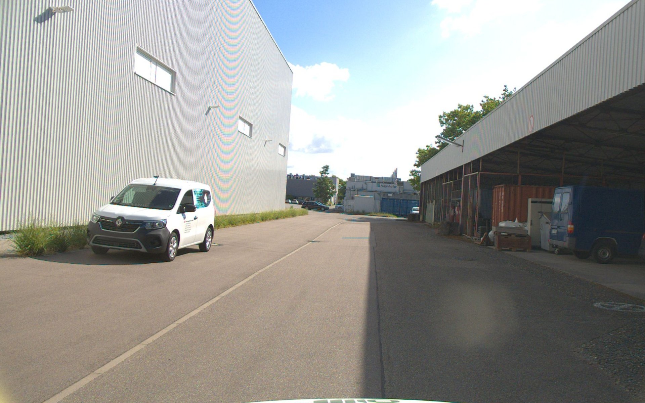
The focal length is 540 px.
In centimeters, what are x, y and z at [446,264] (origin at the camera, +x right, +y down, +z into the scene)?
(322, 170, 1468)

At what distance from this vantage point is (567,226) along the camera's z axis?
17127 millimetres

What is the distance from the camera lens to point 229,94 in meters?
33.9

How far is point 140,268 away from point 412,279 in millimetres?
5607

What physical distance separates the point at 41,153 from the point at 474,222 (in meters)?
21.8

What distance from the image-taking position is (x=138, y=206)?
39.8 ft

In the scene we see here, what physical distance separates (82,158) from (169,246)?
7.08 m

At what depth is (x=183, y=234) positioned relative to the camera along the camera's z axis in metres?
12.8

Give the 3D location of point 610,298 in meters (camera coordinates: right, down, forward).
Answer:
(5.07, 1.71, 9.71)

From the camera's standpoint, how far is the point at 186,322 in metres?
6.85

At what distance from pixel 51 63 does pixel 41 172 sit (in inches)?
117

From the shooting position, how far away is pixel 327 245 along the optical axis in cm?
2034

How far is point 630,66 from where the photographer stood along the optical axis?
36.4 ft

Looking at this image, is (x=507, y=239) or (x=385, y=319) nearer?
(x=385, y=319)

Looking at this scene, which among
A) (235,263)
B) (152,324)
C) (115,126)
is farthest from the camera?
(115,126)

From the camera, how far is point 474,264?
15.0m

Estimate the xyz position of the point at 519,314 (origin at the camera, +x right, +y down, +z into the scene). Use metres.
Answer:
(2.82, 1.63, 7.98)

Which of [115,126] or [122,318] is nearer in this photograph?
[122,318]

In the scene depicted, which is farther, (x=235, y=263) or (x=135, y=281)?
(x=235, y=263)

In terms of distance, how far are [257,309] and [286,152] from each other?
4994 cm

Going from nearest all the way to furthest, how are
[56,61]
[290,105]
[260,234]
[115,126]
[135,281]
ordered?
1. [135,281]
2. [56,61]
3. [115,126]
4. [260,234]
5. [290,105]

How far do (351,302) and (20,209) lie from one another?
10.2 metres

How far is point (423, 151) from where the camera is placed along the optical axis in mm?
67055
